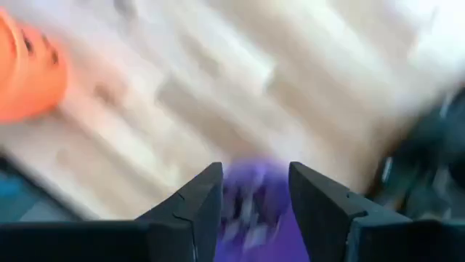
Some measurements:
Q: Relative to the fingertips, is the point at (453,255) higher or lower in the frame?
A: lower
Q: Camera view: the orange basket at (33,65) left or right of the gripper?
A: left
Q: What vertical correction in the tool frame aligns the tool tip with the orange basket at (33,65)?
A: up 3.6 centimeters
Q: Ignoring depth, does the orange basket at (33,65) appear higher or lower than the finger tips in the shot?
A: higher
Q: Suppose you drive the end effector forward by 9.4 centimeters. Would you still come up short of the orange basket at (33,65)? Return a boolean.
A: true
